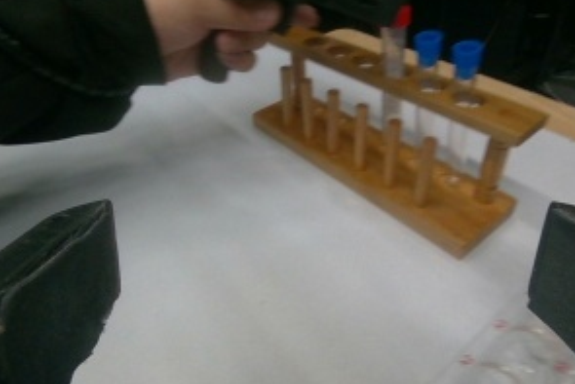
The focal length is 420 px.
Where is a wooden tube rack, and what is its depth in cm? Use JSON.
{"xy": [455, 211], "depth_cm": 30.1}
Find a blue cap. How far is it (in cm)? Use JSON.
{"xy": [468, 49], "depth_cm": 26.2}
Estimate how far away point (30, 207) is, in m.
0.361
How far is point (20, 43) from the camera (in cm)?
27.6
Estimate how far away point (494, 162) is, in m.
0.281
